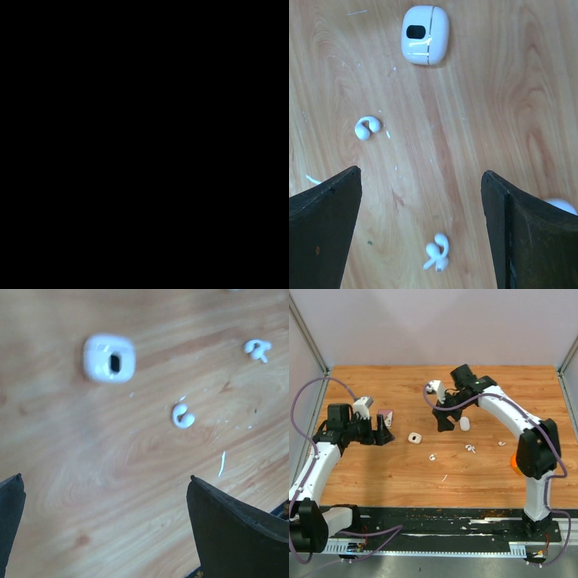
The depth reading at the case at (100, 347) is 0.265 metres.
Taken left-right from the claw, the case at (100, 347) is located 0.006 metres to the left.
